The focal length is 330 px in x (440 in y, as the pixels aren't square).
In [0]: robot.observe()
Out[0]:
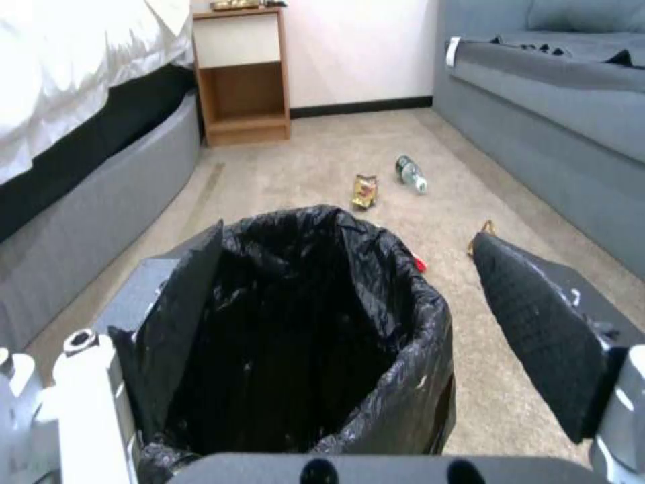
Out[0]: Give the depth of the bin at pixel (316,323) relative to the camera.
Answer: ~414 millimeters
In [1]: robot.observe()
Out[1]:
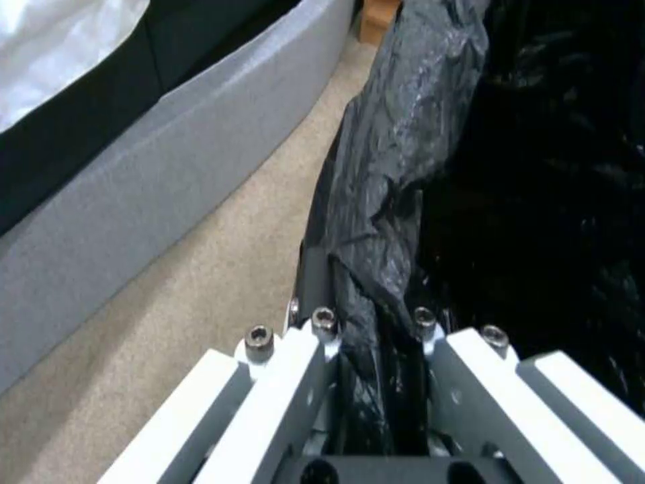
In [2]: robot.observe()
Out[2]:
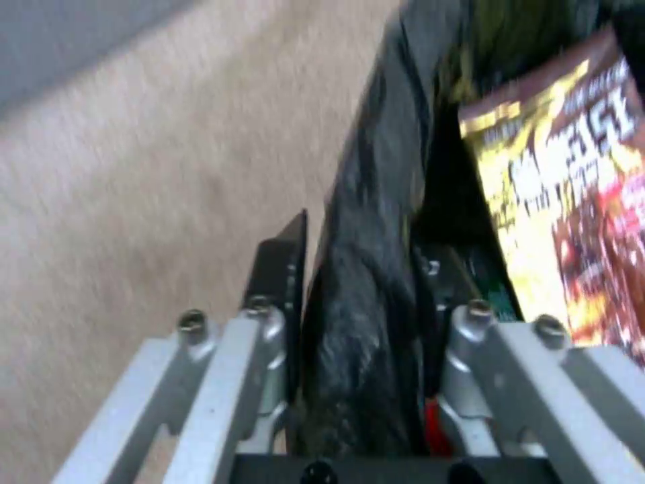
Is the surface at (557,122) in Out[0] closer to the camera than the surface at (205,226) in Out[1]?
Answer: no
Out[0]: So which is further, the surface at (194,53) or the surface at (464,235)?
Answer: the surface at (194,53)
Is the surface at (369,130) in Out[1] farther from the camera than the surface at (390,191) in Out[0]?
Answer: no
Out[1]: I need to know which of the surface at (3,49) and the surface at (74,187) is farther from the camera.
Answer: the surface at (74,187)
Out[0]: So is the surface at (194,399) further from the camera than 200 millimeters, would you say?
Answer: yes
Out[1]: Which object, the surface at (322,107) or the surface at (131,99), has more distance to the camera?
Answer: the surface at (322,107)
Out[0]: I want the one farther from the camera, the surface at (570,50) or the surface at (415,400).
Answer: the surface at (570,50)
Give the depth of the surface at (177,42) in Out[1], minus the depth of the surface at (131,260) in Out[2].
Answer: 120 millimeters
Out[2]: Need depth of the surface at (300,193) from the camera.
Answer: ~405 millimeters
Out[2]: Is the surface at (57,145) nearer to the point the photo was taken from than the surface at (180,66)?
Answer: yes
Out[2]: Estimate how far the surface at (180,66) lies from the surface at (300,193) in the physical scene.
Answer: ~207 millimeters
